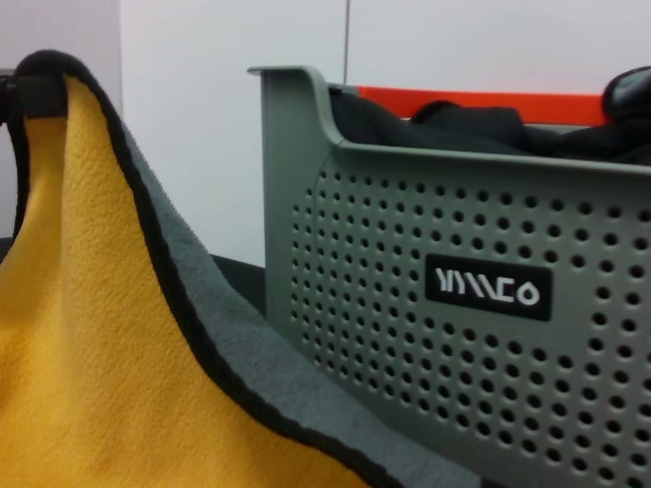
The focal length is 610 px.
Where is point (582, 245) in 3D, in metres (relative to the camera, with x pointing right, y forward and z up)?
(0.093, 0.231, 0.000)

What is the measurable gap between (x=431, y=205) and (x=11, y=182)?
2.152 ft

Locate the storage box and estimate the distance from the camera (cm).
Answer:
(406, 264), 28.4 cm

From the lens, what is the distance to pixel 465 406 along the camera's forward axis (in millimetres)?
275

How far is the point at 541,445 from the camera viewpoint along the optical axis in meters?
0.253

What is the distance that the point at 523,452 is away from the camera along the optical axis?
258 mm

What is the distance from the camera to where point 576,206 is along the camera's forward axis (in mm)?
230

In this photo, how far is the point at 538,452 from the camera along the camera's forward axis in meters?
0.254

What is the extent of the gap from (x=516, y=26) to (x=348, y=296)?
12.40 inches

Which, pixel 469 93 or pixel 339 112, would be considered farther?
pixel 469 93

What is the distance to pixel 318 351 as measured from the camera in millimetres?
334

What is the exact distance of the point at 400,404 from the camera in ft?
0.976

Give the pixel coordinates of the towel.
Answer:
(81,334)

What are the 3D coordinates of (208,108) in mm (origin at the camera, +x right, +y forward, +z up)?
(-149, 742, 166)

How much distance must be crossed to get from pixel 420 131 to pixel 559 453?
15.3 cm

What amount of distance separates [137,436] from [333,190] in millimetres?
144

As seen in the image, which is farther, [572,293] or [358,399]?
[358,399]

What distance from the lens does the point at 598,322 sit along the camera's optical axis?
23.4 cm

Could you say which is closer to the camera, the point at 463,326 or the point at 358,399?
the point at 463,326
